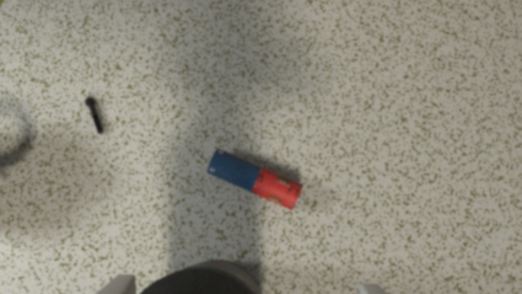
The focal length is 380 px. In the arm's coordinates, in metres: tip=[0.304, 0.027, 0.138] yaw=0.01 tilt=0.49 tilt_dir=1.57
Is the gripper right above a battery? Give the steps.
Battery: pixel (254, 178)
Going straight down, the gripper lands at: (246, 267)
Gap right in the image ≈ 0.004 m
Gap up in the image ≈ 0.063 m
Image right, in the arm's axes = (cos(yaw), sin(yaw)) = (cos(0.01), sin(0.01)) = (1.000, 0.010)
Image up, in the arm's axes = (-sin(yaw), cos(yaw)) = (-0.010, 1.000)
Move = gap right * image right + gap up * image up = 0.004 * (1.000, 0.010) + 0.063 * (-0.010, 1.000) = (0.003, 0.063) m
Target = tip + move = (0.304, 0.027) + (0.003, 0.063) = (0.307, 0.090) m
Length of the move = sqrt(0.003^2 + 0.063^2) = 0.063 m
Lined up (within 0.02 m)? 0.063 >= 0.02, so no
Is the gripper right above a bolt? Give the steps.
Bolt: pixel (93, 113)
Going straight down, the gripper lands at: (246, 267)
Gap right in the image ≈ -0.126 m
Gap up in the image ≈ 0.114 m
Image right, in the arm's axes = (cos(yaw), sin(yaw)) = (cos(0.01), sin(0.01)) = (1.000, 0.010)
Image up, in the arm's axes = (-sin(yaw), cos(yaw)) = (-0.010, 1.000)
Move = gap right * image right + gap up * image up = -0.126 * (1.000, 0.010) + 0.114 * (-0.010, 1.000) = (-0.127, 0.113) m
Target = tip + move = (0.304, 0.027) + (-0.127, 0.113) = (0.177, 0.140) m
Length of the move = sqrt((-0.127)^2 + 0.113^2) = 0.170 m
Lined up (within 0.02 m)? 0.170 >= 0.02, so no
